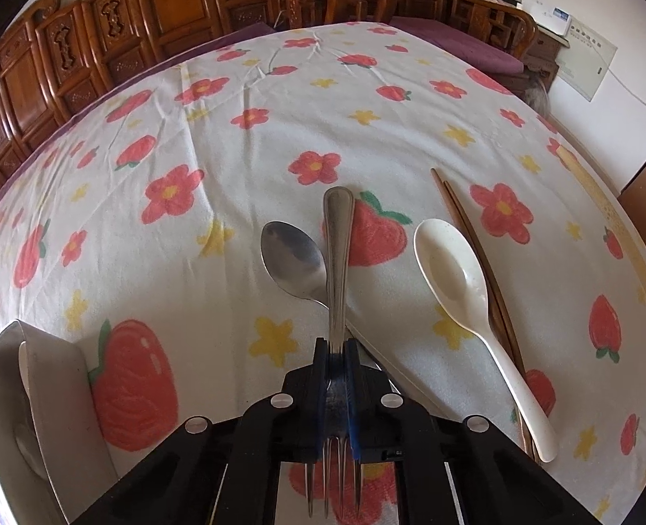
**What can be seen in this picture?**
There is a fork, a metal spoon, a white spoon, wooden chopsticks and a pale box on a patterned tablecloth, with carved wooden chairs behind and black gripper jaws in front.

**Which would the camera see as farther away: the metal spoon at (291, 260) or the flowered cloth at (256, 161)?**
flowered cloth

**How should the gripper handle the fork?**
Close the jaws gently around the handle, keeping the prongs clear of the cloth so they don't snag it.

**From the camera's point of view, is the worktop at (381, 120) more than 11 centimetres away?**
Yes.

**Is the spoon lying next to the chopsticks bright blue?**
No, the spoon next to the chopsticks is white.

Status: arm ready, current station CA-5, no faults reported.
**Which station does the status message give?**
Station CA-5

